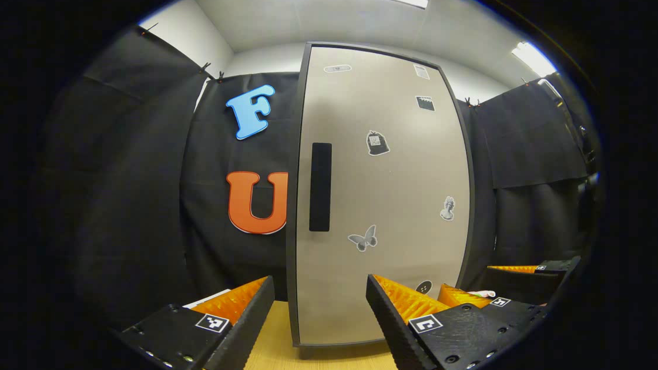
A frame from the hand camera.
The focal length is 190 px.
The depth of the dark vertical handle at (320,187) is 29.8 cm.
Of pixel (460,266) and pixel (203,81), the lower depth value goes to pixel (460,266).
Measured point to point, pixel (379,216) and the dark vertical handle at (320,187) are 11.1 cm apart.
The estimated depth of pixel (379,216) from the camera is 29.9 cm.
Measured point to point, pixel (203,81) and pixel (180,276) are 119.6 cm apart.
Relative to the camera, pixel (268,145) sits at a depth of 78.1 cm.
